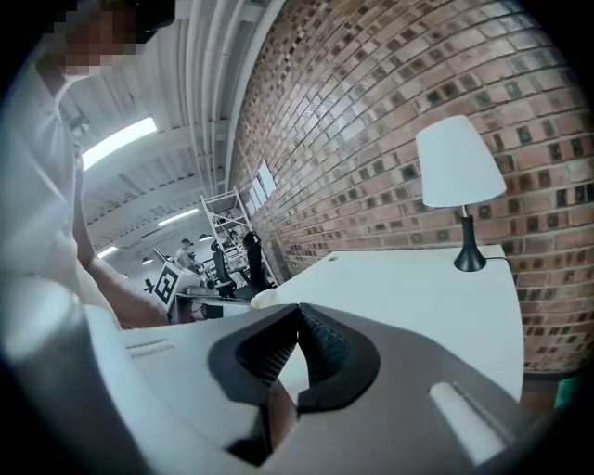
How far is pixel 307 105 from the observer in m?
0.579

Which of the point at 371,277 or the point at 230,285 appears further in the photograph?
the point at 230,285

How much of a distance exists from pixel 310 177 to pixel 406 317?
0.798 metres

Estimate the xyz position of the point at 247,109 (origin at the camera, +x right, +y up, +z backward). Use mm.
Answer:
(-503, 1246, -1065)

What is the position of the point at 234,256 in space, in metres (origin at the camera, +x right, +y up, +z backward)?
(-1.138, -0.379, -2.356)

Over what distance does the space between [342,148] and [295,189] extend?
477 millimetres

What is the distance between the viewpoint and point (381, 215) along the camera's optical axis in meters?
0.542

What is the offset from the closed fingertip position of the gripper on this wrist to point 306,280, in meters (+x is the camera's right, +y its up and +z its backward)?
(0.048, -0.162, -0.538)

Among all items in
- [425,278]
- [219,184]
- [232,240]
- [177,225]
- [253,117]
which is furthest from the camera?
[177,225]

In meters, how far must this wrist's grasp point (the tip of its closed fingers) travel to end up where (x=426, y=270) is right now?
0.459

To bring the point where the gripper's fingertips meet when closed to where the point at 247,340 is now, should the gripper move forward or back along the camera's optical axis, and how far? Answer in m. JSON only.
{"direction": "back", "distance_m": 0.050}

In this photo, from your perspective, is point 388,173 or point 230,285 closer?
point 388,173

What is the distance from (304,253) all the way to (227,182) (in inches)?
110.77

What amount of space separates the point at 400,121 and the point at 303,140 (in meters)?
0.523

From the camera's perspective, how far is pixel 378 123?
1.281 ft

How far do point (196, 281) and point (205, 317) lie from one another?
6.7 cm

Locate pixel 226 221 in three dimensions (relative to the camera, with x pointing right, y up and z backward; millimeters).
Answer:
(-1253, 249, -2301)

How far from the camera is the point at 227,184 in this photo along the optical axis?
3.040 metres

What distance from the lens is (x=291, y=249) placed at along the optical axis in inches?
56.12

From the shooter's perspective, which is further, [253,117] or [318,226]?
[253,117]

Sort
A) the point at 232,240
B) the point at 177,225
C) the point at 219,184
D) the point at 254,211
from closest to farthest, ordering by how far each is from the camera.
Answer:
1. the point at 254,211
2. the point at 232,240
3. the point at 219,184
4. the point at 177,225

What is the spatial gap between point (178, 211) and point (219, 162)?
220.7cm

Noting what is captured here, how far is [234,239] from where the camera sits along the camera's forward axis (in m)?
2.412

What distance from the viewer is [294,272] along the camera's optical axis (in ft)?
5.303

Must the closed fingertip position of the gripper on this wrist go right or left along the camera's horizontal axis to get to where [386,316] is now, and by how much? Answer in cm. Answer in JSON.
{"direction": "right", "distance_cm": 21.2}

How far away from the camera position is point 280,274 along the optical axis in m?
2.132

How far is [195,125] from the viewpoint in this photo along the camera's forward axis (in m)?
1.475
